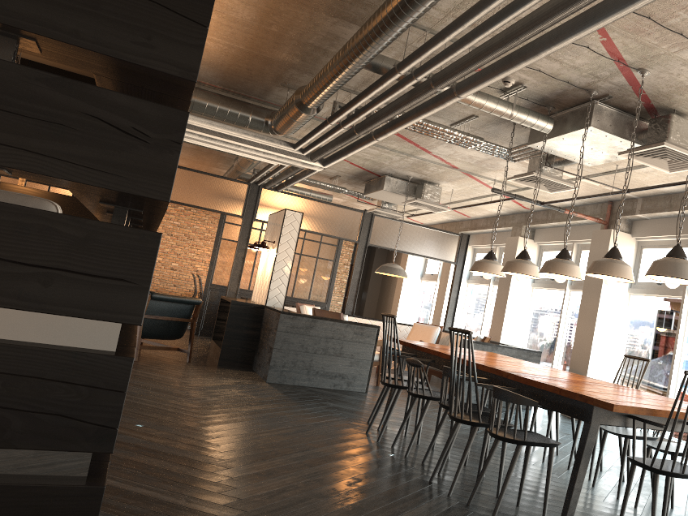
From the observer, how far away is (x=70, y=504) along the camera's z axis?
2.28 m

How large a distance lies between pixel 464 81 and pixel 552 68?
0.75 metres

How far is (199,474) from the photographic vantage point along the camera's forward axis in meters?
4.13

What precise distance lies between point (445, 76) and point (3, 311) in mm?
3228

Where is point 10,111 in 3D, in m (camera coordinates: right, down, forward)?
(-0.88, -0.40, 2.25)

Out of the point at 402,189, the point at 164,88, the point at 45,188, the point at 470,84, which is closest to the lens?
the point at 164,88

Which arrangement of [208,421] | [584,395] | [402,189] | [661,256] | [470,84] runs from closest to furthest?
[584,395] → [470,84] → [208,421] → [661,256] → [402,189]

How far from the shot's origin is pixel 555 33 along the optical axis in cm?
362

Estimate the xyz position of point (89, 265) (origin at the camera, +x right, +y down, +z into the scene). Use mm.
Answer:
(-706, 26, 2292)

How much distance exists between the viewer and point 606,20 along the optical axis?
321 centimetres

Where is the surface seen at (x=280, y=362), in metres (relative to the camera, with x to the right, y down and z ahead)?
(-0.68, 1.20, 8.28)

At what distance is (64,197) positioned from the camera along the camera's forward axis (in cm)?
719

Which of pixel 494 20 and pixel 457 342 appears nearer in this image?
pixel 494 20

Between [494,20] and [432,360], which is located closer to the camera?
[494,20]

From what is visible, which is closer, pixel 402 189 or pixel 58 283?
pixel 58 283

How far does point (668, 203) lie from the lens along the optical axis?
781 cm

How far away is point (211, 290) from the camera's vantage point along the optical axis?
43.7ft

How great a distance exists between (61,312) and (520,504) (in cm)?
296

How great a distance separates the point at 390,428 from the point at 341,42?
11.0 ft

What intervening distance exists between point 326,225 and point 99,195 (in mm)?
10158

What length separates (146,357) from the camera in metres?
9.07

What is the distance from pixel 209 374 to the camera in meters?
8.31

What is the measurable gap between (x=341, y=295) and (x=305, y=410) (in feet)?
36.2
